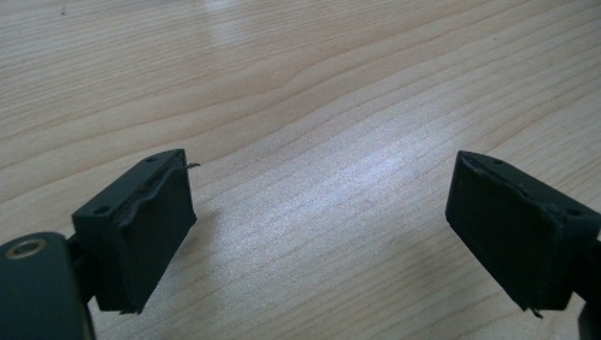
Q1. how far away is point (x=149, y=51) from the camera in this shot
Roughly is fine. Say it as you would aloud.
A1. One hundred forty-four millimetres

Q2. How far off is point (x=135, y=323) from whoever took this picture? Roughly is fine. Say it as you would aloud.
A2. Ninety-four millimetres

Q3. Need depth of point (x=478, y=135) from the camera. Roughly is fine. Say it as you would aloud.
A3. One hundred thirty-five millimetres

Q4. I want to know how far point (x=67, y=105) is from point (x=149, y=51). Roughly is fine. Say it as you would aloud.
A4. Forty-two millimetres

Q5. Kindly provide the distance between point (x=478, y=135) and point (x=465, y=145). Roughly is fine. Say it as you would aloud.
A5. Nine millimetres

